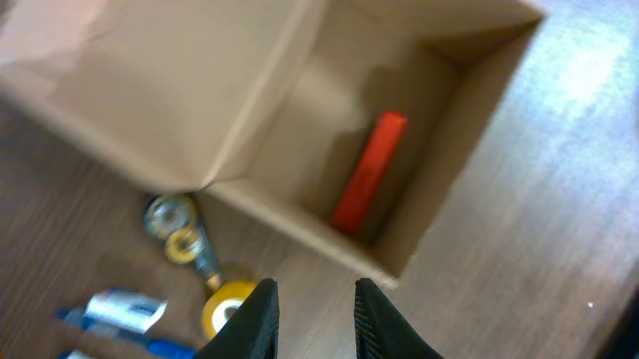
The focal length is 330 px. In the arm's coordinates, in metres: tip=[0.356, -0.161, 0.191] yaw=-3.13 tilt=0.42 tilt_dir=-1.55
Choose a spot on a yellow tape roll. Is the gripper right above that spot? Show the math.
Yellow tape roll: pixel (230, 297)
Where the gripper would land: (318, 226)
Gap right in the picture ≈ -0.076 m
Gap up in the picture ≈ -0.076 m
Picture right, in the arm's axes = (cos(yaw), sin(yaw)) = (cos(-3.13), sin(-3.13)) = (-1.000, -0.012)
Picture up, in the arm's axes = (-sin(yaw), cos(yaw)) = (0.012, -1.000)
Move = gap right × picture right + gap up × picture up = -0.076 × (-1.000, -0.012) + (-0.076) × (0.012, -1.000) = (0.075, 0.077) m
New position = tip + move = (0.356, -0.161) + (0.075, 0.077) = (0.431, -0.084) m
Length of the move = √(0.075² + 0.077²) = 0.107 m
Lined up (within 0.02 m)? 0.107 ≥ 0.02, so no
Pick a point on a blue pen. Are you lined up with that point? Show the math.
Blue pen: pixel (70, 315)
Where the gripper would land: (318, 226)
Gap right in the picture ≈ -0.221 m
Gap up in the picture ≈ -0.097 m
Picture right, in the arm's axes = (cos(yaw), sin(yaw)) = (cos(-3.13), sin(-3.13)) = (-1.000, -0.012)
Picture up, in the arm's axes = (-sin(yaw), cos(yaw)) = (0.012, -1.000)
Move = gap right × picture right + gap up × picture up = -0.221 × (-1.000, -0.012) + (-0.097) × (0.012, -1.000) = (0.220, 0.100) m
New position = tip + move = (0.356, -0.161) + (0.220, 0.100) = (0.576, -0.061) m
Length of the move = √(0.220² + 0.100²) = 0.242 m
Lined up (within 0.02 m)? 0.242 ≥ 0.02, so no
